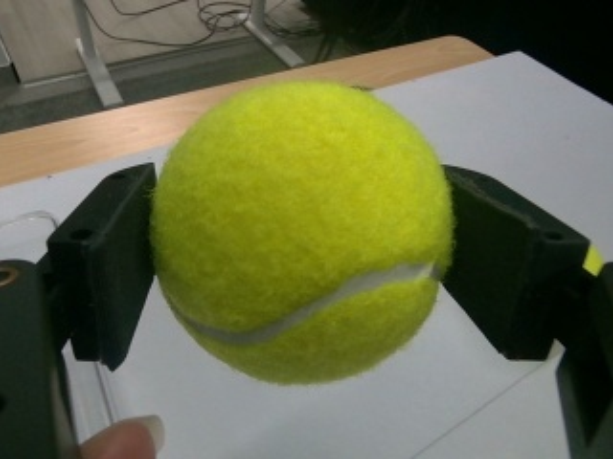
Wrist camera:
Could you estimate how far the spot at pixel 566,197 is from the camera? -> 15.8 inches
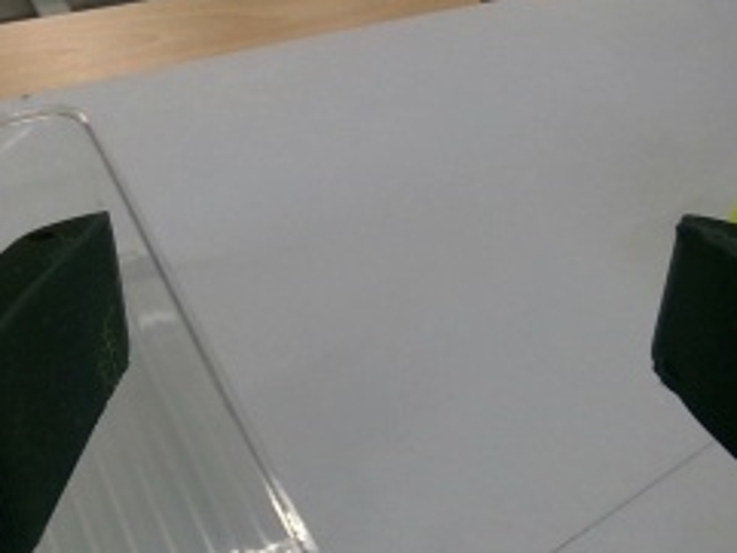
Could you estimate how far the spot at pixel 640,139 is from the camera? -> 15.2 inches
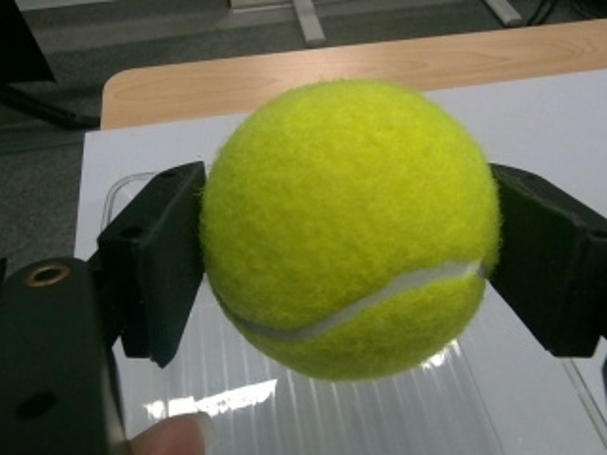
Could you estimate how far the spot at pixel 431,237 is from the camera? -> 3.0 inches
